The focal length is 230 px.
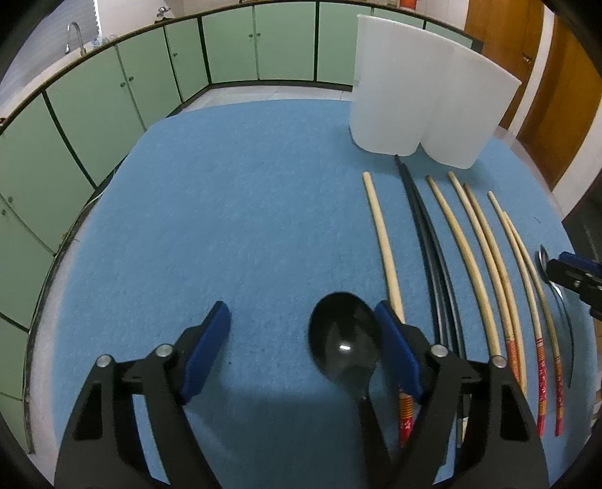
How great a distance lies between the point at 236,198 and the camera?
0.526 ft

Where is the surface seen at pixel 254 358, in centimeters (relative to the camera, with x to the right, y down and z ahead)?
(-2.4, 5.6, 10.5)

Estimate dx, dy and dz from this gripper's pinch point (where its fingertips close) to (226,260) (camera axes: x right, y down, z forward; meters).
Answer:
(-0.045, -0.027, 0.003)

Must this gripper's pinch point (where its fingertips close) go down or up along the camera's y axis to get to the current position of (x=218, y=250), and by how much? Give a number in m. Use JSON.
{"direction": "up", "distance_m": 0.033}

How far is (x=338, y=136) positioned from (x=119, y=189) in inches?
8.92

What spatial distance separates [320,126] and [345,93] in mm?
1628

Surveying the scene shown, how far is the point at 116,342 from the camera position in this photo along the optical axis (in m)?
0.101

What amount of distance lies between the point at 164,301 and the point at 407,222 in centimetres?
16.7

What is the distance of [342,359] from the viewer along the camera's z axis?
89 mm

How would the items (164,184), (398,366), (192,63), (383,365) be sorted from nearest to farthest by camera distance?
(398,366) < (383,365) < (164,184) < (192,63)

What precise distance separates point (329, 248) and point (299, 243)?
0.73 inches

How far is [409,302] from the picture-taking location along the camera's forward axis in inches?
4.73

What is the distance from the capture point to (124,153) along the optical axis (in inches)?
38.16

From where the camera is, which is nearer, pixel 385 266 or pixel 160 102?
pixel 385 266

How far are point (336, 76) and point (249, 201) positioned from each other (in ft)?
5.827

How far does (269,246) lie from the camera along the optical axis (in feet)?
0.457

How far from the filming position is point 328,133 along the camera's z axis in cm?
20.7

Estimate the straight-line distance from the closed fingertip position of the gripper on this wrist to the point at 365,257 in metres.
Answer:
0.048

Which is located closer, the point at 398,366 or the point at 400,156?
the point at 398,366

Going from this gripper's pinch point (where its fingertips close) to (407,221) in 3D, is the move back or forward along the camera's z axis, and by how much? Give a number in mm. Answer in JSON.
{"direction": "forward", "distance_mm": 20}

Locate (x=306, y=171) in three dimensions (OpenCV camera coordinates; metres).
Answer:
(0.003, -0.059, 0.175)

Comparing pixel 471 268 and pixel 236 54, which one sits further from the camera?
pixel 236 54

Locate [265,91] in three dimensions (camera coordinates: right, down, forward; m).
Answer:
(-0.277, -1.188, 1.461)

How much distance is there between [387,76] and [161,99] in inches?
64.53

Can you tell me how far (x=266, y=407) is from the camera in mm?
92

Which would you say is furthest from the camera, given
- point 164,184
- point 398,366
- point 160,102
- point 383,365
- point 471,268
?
point 160,102

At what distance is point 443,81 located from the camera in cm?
11.8
